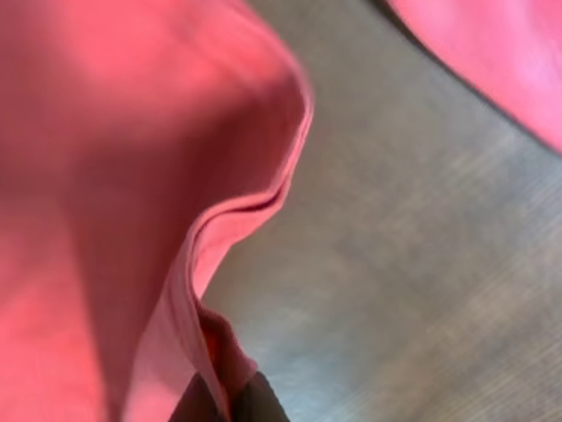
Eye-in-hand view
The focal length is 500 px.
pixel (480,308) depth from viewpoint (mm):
175
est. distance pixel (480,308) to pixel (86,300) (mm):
138
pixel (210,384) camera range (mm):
82
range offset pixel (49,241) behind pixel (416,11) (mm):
36
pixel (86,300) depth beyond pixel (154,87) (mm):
33
